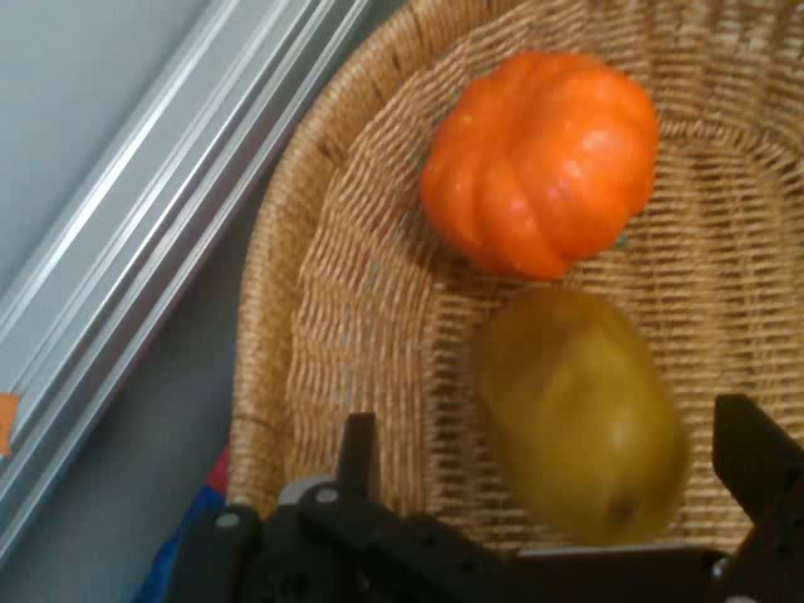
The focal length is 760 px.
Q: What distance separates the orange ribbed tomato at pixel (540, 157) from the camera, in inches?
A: I'd say 9.5 in.
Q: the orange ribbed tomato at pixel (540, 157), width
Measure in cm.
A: That'd be about 7.4 cm.
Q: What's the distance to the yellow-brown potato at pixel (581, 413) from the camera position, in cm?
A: Around 23.0 cm.
